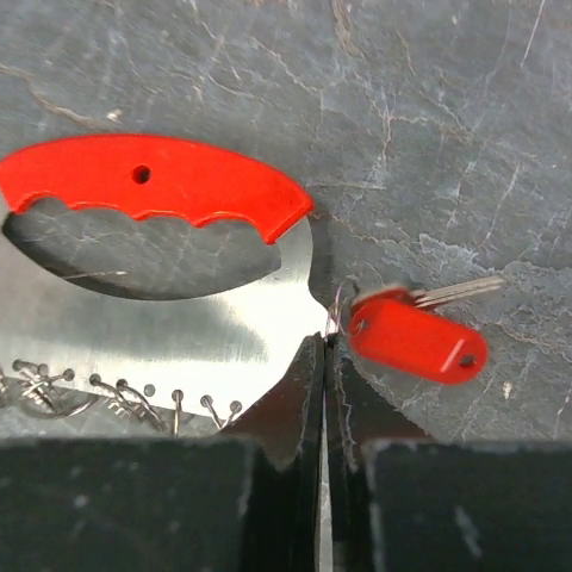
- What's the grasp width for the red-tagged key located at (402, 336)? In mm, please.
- 20 millimetres
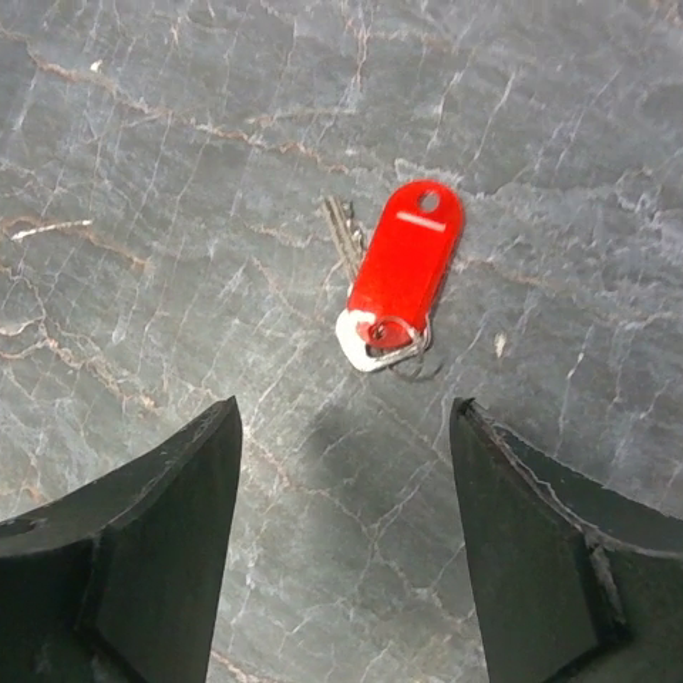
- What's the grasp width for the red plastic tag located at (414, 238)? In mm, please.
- 22 millimetres
